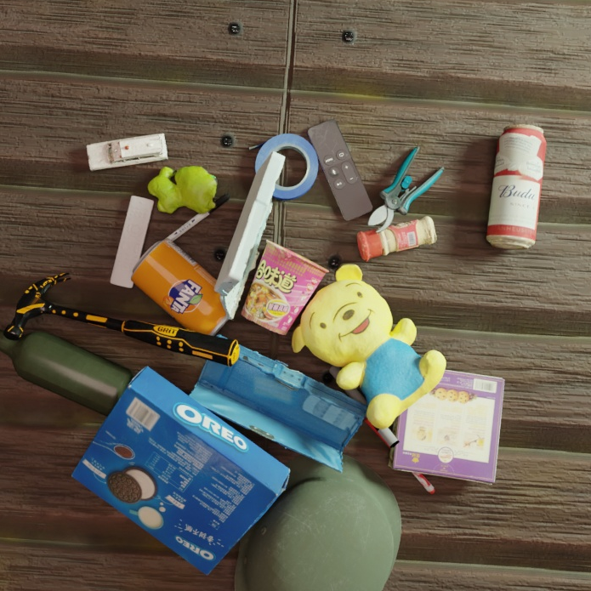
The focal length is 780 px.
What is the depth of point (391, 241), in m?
1.089
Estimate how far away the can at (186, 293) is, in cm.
108.2
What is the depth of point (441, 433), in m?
1.072
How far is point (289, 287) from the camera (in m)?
1.036
